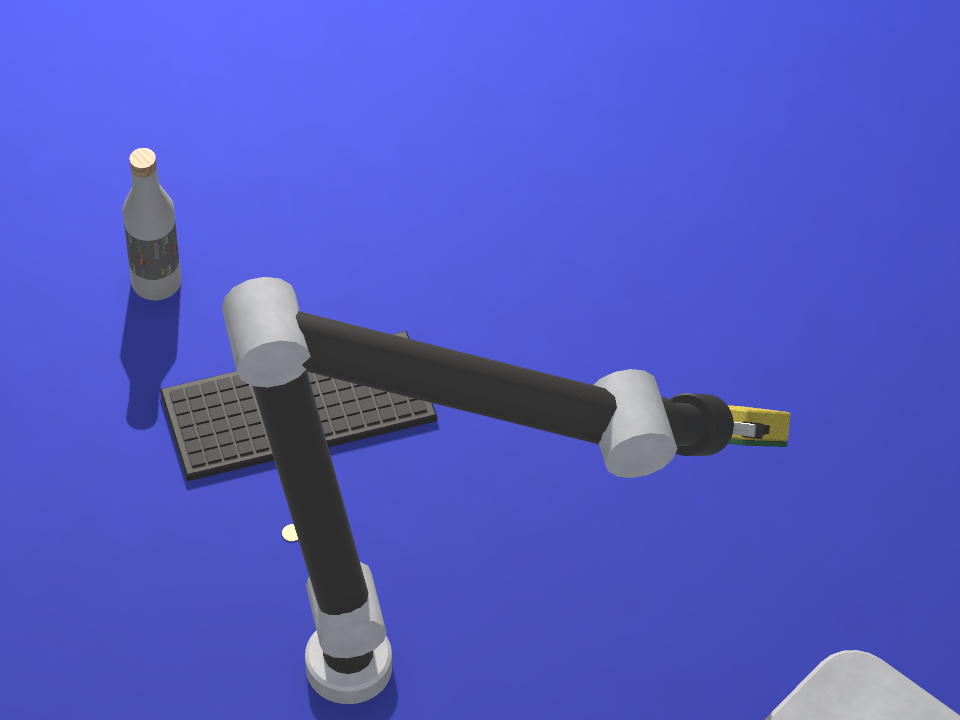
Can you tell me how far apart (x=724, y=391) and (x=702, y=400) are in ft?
1.900

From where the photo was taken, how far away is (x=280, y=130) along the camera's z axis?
460.6cm

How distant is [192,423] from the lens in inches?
170.07

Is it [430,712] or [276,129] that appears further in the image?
[276,129]

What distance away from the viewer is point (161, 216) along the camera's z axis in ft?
14.223

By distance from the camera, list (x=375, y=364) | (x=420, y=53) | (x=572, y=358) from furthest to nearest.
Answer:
(x=420, y=53), (x=572, y=358), (x=375, y=364)

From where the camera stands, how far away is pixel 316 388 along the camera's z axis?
4350mm

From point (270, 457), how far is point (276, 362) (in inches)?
28.34

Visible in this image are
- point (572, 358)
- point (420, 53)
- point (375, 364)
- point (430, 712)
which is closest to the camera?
point (375, 364)

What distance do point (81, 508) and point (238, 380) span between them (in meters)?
0.244

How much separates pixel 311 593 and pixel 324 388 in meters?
0.381

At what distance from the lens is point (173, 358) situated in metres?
4.397

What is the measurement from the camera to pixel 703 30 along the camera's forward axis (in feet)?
15.437

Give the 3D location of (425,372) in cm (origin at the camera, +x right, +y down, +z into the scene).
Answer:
(-5.3, 1.2, 360.8)

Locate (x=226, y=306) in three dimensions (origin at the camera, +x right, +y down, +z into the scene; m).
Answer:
(-0.247, -0.052, 3.614)

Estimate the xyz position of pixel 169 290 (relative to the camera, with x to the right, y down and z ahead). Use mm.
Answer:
(-371, -83, 4442)

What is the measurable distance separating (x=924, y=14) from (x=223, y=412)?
3.519 ft

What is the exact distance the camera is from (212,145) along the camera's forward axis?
180.77 inches

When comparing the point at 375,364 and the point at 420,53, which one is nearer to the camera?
the point at 375,364

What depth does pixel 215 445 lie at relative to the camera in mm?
4301

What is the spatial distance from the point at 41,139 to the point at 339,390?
546mm

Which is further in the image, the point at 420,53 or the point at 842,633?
the point at 420,53

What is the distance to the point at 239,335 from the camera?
358.4 centimetres
